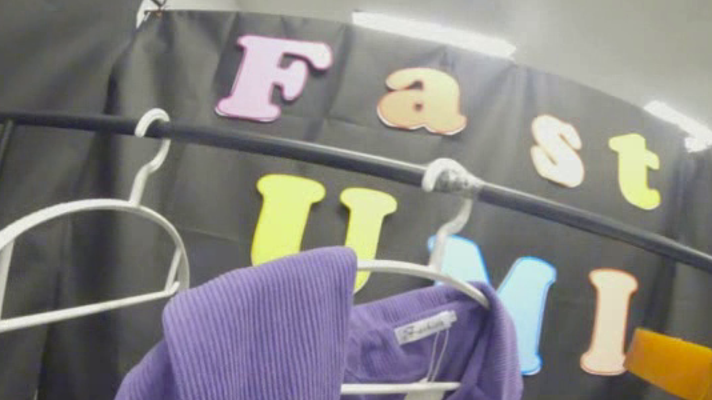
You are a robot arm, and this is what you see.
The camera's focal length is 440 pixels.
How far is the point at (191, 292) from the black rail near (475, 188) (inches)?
9.2in.
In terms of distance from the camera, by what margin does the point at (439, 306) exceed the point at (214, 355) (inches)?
7.2in.
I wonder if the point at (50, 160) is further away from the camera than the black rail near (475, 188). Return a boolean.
True
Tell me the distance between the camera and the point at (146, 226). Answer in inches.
37.3in.
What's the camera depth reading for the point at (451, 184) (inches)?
12.7in.
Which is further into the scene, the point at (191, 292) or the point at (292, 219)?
The point at (292, 219).
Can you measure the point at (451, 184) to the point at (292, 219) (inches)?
28.9in.
